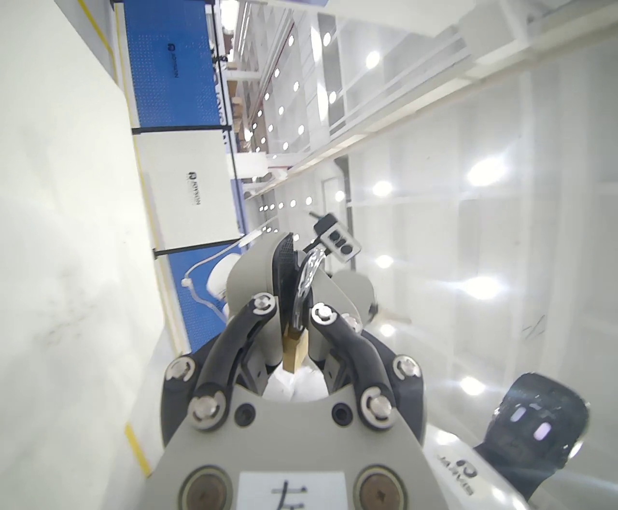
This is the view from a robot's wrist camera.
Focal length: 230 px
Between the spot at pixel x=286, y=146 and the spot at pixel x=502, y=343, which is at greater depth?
The spot at pixel x=286, y=146, I'd say.
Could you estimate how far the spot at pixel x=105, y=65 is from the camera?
1.96 m, roughly.
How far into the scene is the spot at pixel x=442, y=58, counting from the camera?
It's roughly 4.44 m from the lens.
